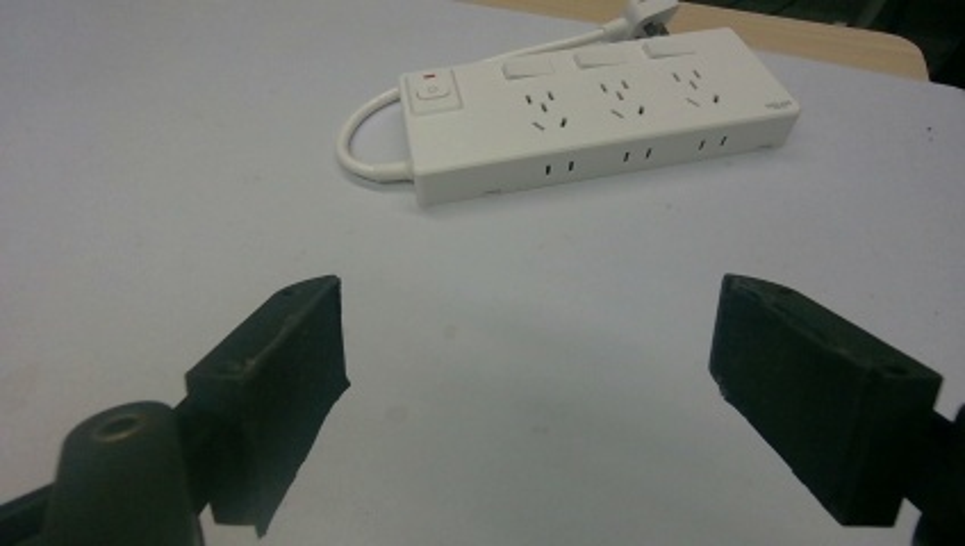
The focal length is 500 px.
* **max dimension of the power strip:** 0.21m
